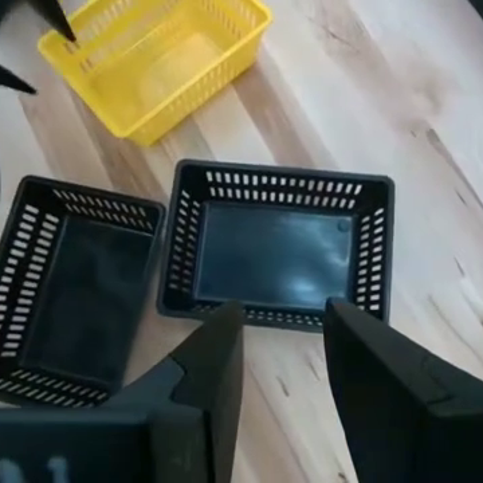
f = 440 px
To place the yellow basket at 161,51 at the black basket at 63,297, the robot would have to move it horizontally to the left in the image.
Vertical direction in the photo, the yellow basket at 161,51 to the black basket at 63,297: down.
